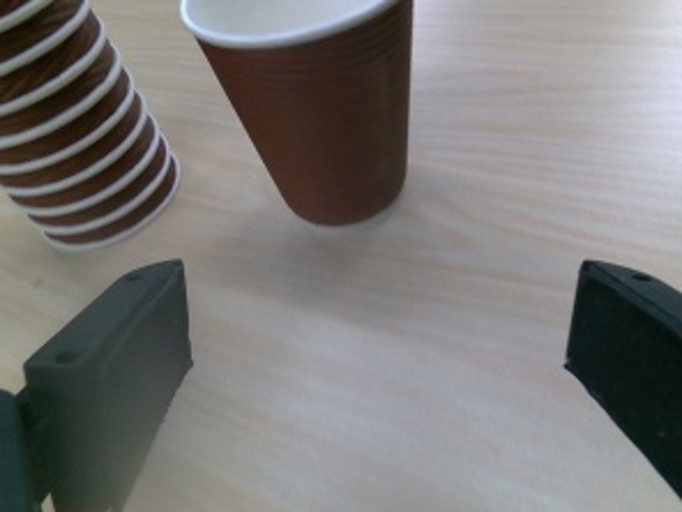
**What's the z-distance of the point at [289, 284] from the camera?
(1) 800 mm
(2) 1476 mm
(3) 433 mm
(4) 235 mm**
4

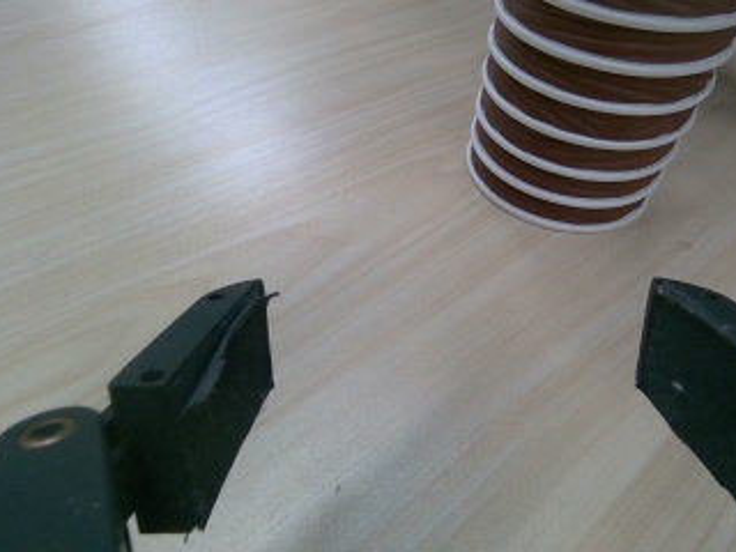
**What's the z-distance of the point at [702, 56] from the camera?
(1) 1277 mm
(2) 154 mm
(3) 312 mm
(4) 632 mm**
2

